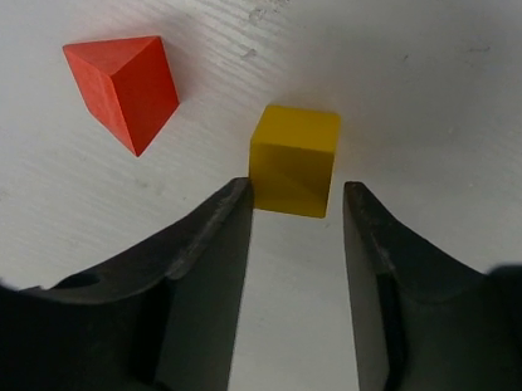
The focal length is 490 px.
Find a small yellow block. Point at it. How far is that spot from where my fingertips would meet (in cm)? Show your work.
Where the fingertips would meet: at (297, 190), depth ≈ 14.9 cm
Small yellow block: at (293, 141), depth ≈ 14.3 cm
Ahead = object depth − fingertip depth = 14.3 − 14.9 = -0.6 cm
Right of the fingertips ≈ -0.1 cm
Down from the fingertips ≈ -1.5 cm
Straight-line distance = √(ahead² + right² + down²) = √((-0.6)² + (-0.1)² + (-1.5)²) = 1.6 cm
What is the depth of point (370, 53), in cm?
15.1
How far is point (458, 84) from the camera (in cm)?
15.3
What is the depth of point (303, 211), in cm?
15.0
